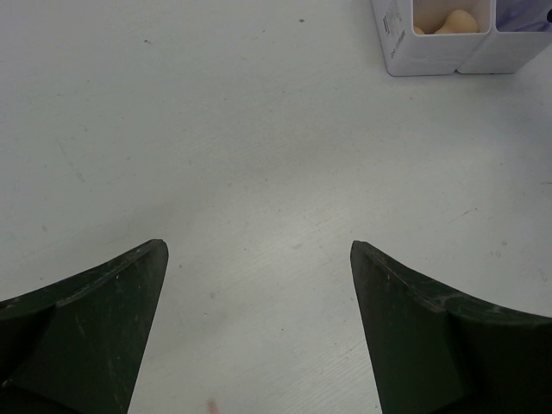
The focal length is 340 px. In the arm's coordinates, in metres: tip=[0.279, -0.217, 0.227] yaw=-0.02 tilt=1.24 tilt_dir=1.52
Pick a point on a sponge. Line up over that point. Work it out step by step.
Sponge: at (453, 21)
Spot straight below the gripper: (246, 297)
Error right in the picture ≈ 0.230 m
Error up in the picture ≈ 0.307 m
Picture right, in the arm's axes = (cos(yaw), sin(yaw)) = (cos(-0.02), sin(-0.02)) = (1.000, -0.020)
Picture up, in the arm's axes = (-sin(yaw), cos(yaw)) = (0.020, 1.000)
Move = error right × picture right + error up × picture up = 0.230 × (1.000, -0.020) + 0.307 × (0.020, 1.000) = (0.236, 0.302) m
New position = tip + move = (0.279, -0.217) + (0.236, 0.302) = (0.515, 0.085) m
Length of the move = √(0.236² + 0.302²) = 0.383 m
Lined up to begin with (within 0.02 m)? 0.383 ≥ 0.02, so no
